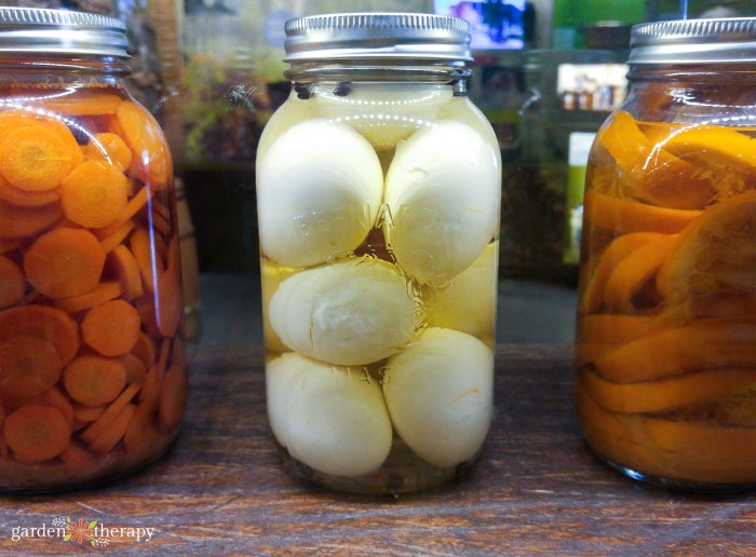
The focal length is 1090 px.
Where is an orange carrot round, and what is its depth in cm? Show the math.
Position in the image: (145, 144)
Edges: (126, 100), (162, 187)
Size in pixels = √((162 - 126)² + (187 - 100)²) = 94 px
Physical size ≈ 3.8 cm
Depth = focal length · physical size / size in pixels = 1090 · 3.8 / 94 = 44.1 cm
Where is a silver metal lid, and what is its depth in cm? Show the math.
Position in the image: (377, 37)
Edges: (286, 37), (470, 37)
Size in pixels = 470 - 286 = 184 px
Physical size ≈ 6.7 cm
Depth = focal length · physical size / size in pixels = 1090 · 6.7 / 184 = 39.7 cm
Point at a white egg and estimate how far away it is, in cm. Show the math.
Position in the image: (442, 200)
Edges: (429, 282), (455, 122)
Size in pixels = √((455 - 429)² + (282 - 122)²) = 162 px
Physical size ≈ 6.0 cm
Depth = focal length · physical size / size in pixels = 1090 · 6.0 / 162 = 40.4 cm
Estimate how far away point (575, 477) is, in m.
0.450
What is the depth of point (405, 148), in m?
0.405
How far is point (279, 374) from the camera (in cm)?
44.1
